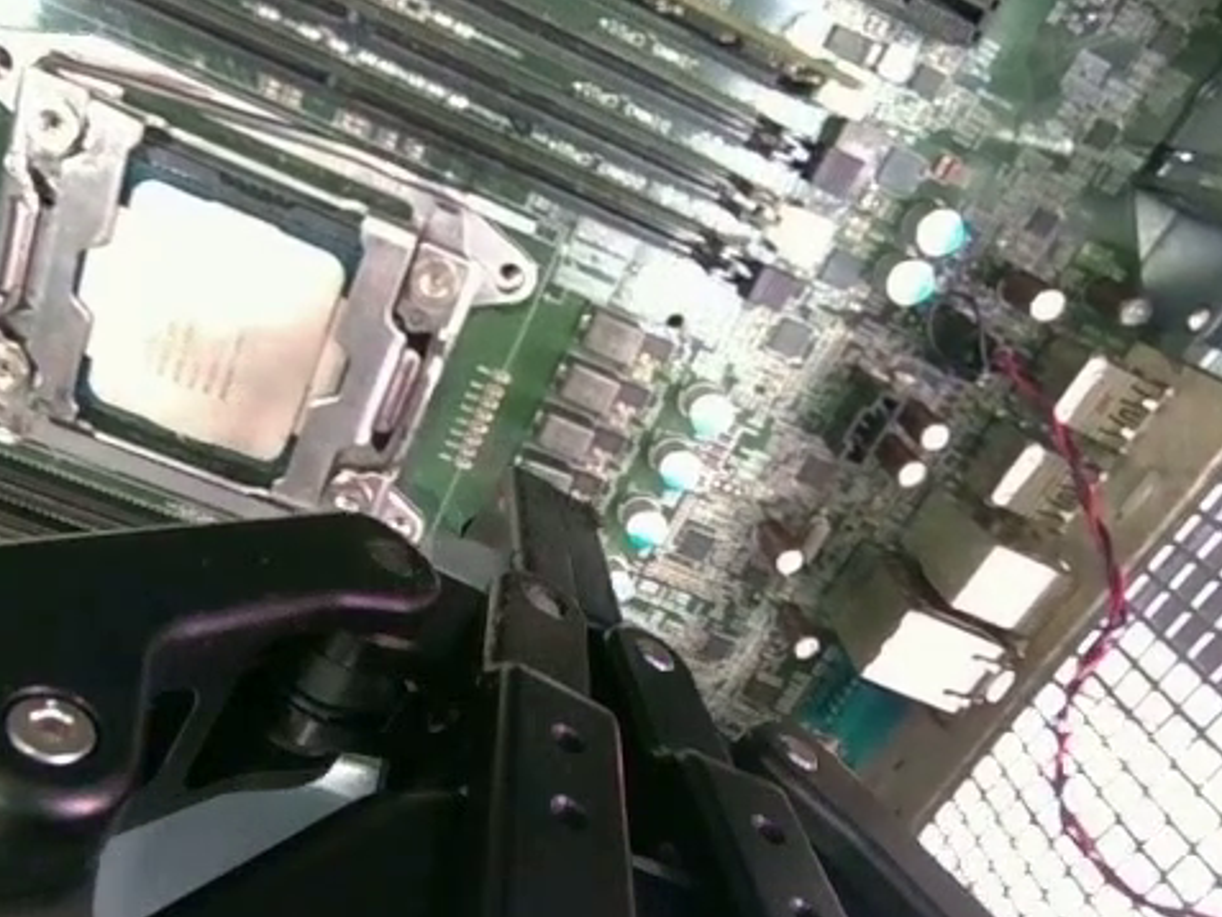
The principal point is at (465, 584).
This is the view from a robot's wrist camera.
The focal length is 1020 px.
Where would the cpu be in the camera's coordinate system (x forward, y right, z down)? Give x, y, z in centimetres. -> (18.6, -4.6, -4.9)
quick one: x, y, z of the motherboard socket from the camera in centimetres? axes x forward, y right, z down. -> (18.9, -1.3, -4.6)
